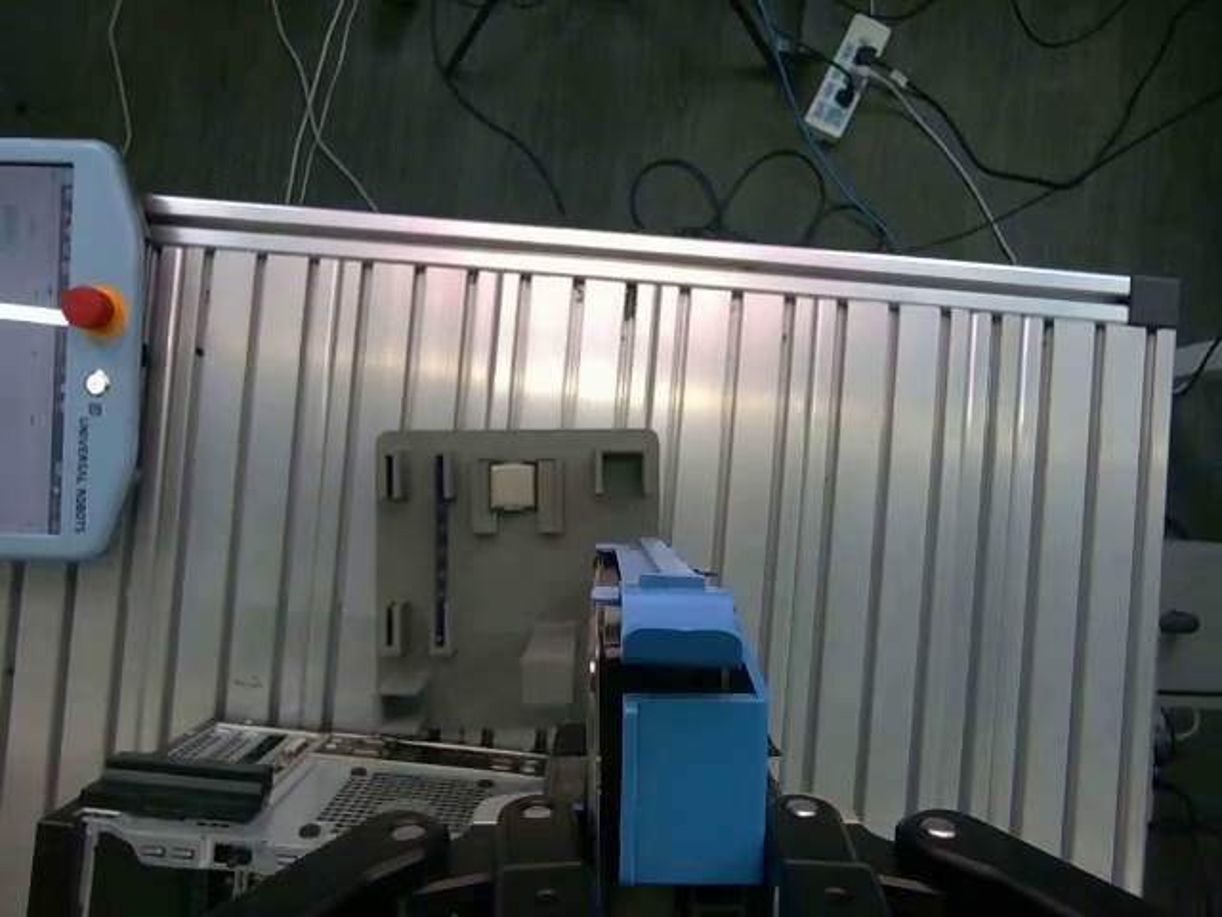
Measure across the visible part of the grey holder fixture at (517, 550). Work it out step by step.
Real size ≈ 22.5 cm
Opposite edges: (517, 432), (517, 738)
Size in pixels = 738 − 432 = 306 px
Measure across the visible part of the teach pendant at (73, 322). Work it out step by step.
Real size ≈ 29.6 cm
Opposite edges: (73, 140), (73, 560)
Size in pixels = 560 − 140 = 420 px
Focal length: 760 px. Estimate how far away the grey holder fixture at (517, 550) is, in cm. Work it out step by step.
Depth = focal length × real size / size in pixels = 760 × 22.5 / 306 = 55.9 cm
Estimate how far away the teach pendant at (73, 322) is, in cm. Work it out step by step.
Depth = focal length × real size / size in pixels = 760 × 29.6 / 420 = 53.6 cm
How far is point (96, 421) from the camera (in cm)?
52.4
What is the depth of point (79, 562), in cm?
56.3
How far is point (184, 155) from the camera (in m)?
1.434
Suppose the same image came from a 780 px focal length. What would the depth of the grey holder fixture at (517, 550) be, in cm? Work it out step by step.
Depth = focal length × real size / size in pixels = 780 × 22.5 / 306 = 57.4 cm
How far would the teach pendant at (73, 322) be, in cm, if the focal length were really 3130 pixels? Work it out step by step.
Depth = focal length × real size / size in pixels = 3130 × 29.6 / 420 = 220.6 cm
